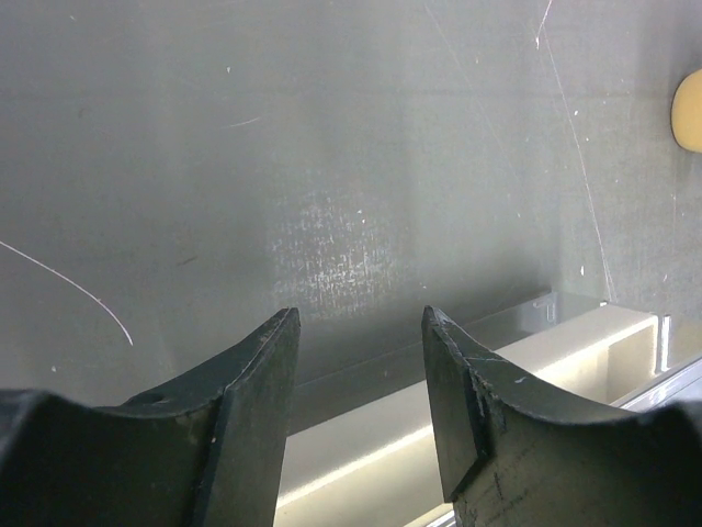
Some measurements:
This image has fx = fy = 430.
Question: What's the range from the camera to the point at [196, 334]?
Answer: The distance between the lens and the point at [196, 334] is 18 cm.

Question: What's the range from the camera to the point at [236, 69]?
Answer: The distance between the lens and the point at [236, 69] is 17 cm.

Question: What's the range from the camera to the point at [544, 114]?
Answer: The distance between the lens and the point at [544, 114] is 26 cm.

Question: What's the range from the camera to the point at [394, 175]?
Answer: The distance between the lens and the point at [394, 175] is 21 cm.

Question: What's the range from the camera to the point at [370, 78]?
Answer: The distance between the lens and the point at [370, 78] is 20 cm.

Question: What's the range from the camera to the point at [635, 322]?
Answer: The distance between the lens and the point at [635, 322] is 30 cm.

